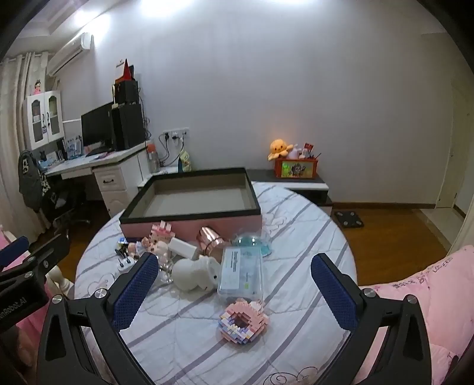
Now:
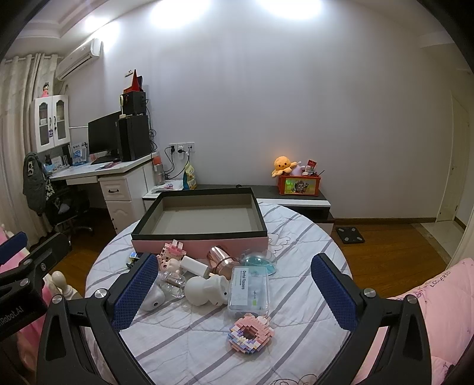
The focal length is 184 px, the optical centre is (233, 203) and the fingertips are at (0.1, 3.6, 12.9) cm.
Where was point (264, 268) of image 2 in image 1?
[258, 249]
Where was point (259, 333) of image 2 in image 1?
[252, 321]
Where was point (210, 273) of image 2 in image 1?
[199, 255]
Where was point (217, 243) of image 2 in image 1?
[207, 223]
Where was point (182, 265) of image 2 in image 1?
[171, 247]
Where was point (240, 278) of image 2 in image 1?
[232, 260]
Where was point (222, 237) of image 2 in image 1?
[213, 216]
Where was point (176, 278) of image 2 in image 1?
[163, 261]
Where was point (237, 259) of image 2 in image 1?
[229, 239]
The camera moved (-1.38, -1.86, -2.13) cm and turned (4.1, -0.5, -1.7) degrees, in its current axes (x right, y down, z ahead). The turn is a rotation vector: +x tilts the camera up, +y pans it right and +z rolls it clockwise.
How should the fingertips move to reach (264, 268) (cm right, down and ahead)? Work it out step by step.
Match in image 1: (258, 249)
Lens distortion: small
With the camera's turn undone = (258, 249) rotated by (-4.1, 0.5, 1.7) degrees = (259, 264)
Disparity in x = 259 - 264 = -5 px, too small to triangulate
Depth by eye ≈ 28.6 cm
Right of the camera ≈ 5.1 cm
Down from the camera ≈ 10.7 cm
From the fingertips = (right, down, depth) - fingertips = (5.1, 10.7, 28.6) - (0.1, 3.6, 12.9) = (5.0, 7.1, 15.7) cm
Between the fingers? no
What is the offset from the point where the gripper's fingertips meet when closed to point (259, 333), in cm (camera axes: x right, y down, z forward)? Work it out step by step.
Match in image 1: (252, 321)
Lens distortion: too large to triangulate
Depth by eye ≈ 18.7 cm
Right of the camera ≈ 3.2 cm
Down from the camera ≈ 16.4 cm
From the fingertips = (right, down, depth) - fingertips = (3.2, 16.4, 18.7) - (0.1, 3.6, 12.9) = (3.1, 12.8, 5.8) cm
Between the fingers? no
